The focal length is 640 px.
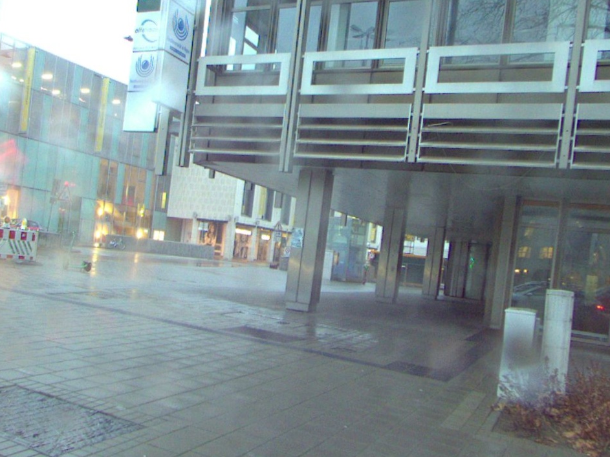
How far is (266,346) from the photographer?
30.1ft

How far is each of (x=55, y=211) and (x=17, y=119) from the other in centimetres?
4167

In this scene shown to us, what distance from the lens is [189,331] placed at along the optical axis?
374 inches

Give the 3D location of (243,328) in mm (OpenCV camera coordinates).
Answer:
(-1042, 1624, 10639)

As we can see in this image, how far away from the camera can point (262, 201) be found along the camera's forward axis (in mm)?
79458

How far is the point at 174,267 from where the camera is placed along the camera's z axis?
1191 inches

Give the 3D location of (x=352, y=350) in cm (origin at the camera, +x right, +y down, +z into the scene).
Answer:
(71, 181, 991)

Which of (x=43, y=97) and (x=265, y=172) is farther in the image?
(x=43, y=97)

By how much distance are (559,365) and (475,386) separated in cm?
104

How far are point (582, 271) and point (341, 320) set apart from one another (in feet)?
18.1

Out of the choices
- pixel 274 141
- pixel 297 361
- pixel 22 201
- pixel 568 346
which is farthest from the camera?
pixel 22 201

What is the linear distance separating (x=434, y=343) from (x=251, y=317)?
3.44 meters

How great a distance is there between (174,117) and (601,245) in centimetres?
1042

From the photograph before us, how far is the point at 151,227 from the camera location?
76.4 meters

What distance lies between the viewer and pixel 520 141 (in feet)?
41.0

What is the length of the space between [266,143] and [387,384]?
6.81 meters

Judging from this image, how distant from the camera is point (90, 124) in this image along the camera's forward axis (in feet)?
217

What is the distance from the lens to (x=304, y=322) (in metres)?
13.2

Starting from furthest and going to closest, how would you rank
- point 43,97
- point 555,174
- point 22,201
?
point 43,97, point 22,201, point 555,174

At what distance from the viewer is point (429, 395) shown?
24.1 feet

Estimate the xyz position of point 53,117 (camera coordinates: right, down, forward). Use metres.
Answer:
(-24.97, -10.65, 61.39)

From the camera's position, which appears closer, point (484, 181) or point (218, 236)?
point (484, 181)

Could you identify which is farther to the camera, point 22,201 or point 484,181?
point 22,201
